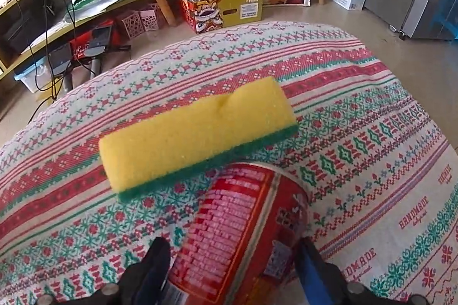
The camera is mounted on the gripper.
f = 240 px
> How wide do my fingers need to spread to hold the yellow-green sponge at (x=168, y=148)? In cm, please. Number only.
2.8
